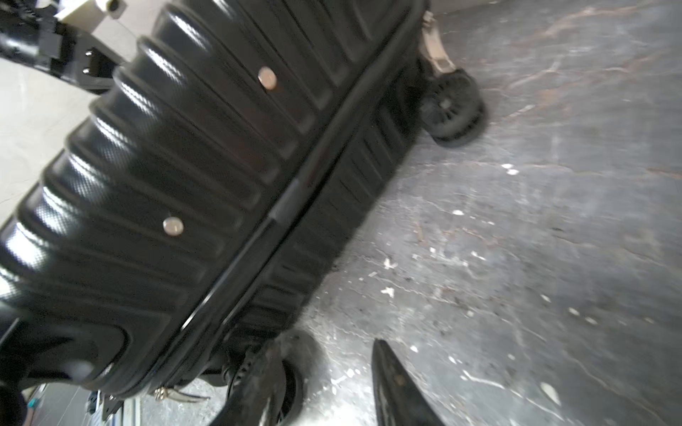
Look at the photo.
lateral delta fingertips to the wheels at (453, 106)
110 mm right
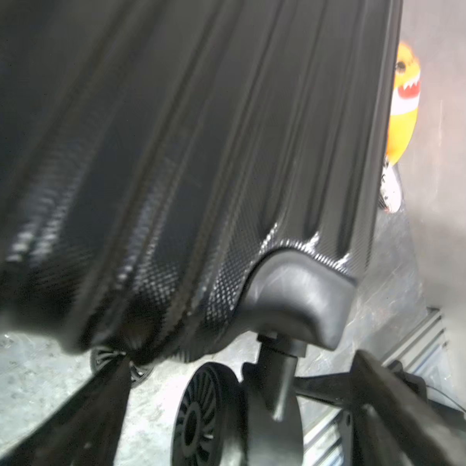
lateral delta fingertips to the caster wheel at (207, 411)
14 mm left
